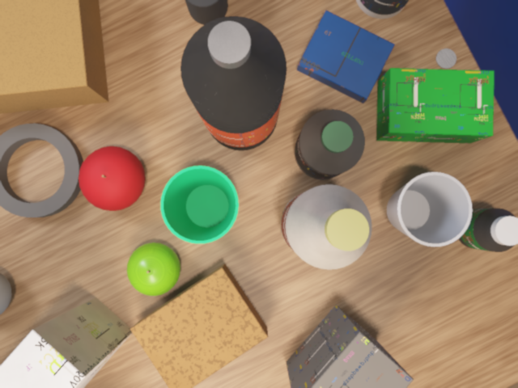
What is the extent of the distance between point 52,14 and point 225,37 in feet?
0.989

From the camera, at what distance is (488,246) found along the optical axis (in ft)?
2.190

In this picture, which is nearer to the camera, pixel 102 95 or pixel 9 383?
pixel 9 383

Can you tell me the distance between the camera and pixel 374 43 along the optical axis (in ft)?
2.371

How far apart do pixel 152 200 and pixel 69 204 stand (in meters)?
0.098

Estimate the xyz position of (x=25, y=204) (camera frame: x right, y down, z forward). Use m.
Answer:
(-0.270, 0.012, 0.720)

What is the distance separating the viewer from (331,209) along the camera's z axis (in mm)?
500

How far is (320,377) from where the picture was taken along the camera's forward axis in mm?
564

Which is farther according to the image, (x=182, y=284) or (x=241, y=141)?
(x=182, y=284)

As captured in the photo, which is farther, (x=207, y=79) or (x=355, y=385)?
(x=355, y=385)

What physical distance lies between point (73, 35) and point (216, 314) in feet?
1.095

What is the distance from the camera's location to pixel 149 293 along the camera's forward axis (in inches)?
27.44

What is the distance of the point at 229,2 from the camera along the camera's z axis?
2.470 feet

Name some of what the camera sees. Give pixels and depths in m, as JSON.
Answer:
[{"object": "bottle", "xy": [235, 80], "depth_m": 0.470}]

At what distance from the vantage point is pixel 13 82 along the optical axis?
2.140 ft

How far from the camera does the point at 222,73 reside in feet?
1.523

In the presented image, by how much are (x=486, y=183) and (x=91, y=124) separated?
1.571ft

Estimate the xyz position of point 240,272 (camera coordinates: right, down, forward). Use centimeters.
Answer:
(-2.2, 9.4, 74.2)
